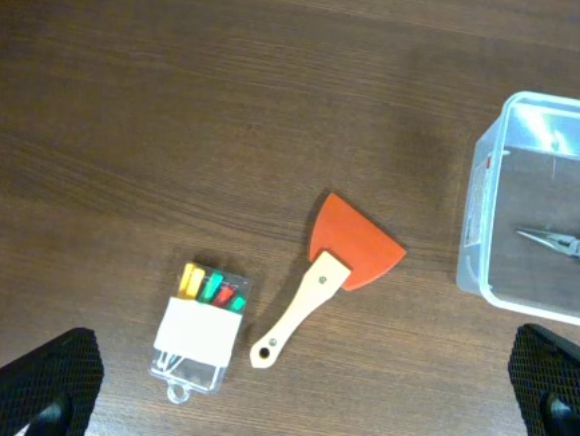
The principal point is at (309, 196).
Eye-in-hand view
1. Using the camera's axis convention (x right, y down, z forward), give the vector in cm that goes from the gripper's fingertips to the orange-bladed scraper.
(4.6, 2.5, 33.9)
